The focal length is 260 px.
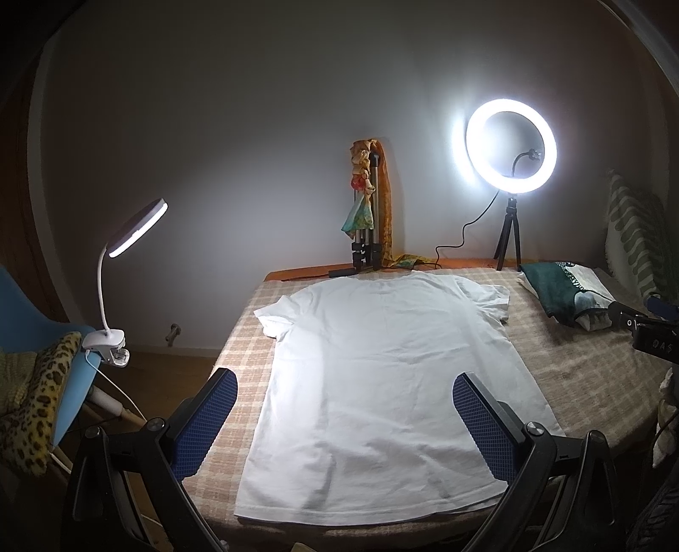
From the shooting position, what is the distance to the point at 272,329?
50.4cm

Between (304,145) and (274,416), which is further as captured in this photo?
(304,145)

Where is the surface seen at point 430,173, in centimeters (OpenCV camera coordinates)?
(23.8, -32.3, 62.3)

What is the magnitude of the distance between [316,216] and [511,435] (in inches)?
27.13

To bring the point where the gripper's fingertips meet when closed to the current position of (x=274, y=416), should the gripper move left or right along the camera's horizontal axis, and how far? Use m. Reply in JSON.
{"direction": "left", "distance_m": 0.095}

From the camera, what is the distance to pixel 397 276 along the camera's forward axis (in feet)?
2.148

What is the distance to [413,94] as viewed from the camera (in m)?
0.515

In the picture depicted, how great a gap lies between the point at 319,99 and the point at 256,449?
74.3cm

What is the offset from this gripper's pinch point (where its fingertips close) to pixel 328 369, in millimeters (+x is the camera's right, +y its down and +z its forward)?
(-21, 83, 264)

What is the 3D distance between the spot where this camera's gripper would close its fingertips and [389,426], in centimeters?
22.0

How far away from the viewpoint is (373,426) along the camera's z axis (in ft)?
0.977

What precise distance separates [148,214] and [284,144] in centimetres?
47.6

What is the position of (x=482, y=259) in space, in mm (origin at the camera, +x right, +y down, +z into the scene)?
(435, -107, 726)

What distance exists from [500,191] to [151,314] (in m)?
1.323

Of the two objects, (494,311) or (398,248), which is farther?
(398,248)

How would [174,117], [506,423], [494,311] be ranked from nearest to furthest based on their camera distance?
[506,423] < [494,311] < [174,117]

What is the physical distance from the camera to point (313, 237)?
719mm

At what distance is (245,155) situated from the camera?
0.602 m

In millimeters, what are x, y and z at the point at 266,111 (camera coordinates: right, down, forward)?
(-200, -479, 546)

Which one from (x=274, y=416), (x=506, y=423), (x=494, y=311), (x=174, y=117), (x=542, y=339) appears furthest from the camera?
(x=174, y=117)

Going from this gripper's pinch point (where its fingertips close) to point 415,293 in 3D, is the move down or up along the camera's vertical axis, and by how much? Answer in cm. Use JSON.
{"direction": "up", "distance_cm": 3.5}

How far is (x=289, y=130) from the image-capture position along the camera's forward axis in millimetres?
575

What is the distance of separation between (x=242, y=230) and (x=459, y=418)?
0.700 m

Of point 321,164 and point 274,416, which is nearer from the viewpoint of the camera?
point 274,416

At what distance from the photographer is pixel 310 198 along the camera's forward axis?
2.178 feet

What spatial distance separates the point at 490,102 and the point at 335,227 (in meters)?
0.569

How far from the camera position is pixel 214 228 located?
0.702 meters
